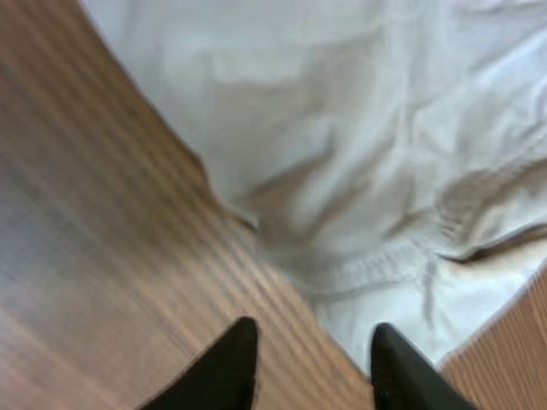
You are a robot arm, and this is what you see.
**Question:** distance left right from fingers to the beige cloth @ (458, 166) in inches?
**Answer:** 2.6 inches right to line up with the beige cloth.

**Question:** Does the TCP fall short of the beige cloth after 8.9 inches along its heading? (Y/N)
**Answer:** N.

